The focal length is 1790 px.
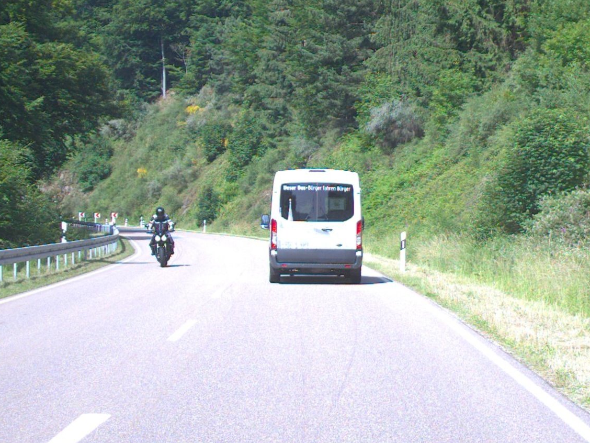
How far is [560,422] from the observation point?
43.0 feet

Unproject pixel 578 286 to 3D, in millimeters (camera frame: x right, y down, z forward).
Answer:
(4733, 1079, 29828)

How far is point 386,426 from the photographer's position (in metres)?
12.9

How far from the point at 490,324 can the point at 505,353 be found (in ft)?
17.5

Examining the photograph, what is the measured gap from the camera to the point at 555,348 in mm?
19449

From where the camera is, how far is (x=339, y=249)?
37462 mm

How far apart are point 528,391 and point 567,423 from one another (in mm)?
2230

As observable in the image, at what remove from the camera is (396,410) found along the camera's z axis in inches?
547

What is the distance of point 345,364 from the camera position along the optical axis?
59.1 feet

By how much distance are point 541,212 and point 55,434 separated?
4000cm

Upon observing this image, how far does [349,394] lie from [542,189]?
1457 inches

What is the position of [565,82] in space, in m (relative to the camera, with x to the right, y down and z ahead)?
(9.79, -4.98, 64.67)

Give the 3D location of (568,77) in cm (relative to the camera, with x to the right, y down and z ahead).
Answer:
(989, -518, 6467)

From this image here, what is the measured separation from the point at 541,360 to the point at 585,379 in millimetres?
2627

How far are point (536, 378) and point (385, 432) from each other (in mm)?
4396

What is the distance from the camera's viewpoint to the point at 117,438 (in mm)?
12158

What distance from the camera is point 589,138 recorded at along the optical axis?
51420 mm

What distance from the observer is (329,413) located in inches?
541
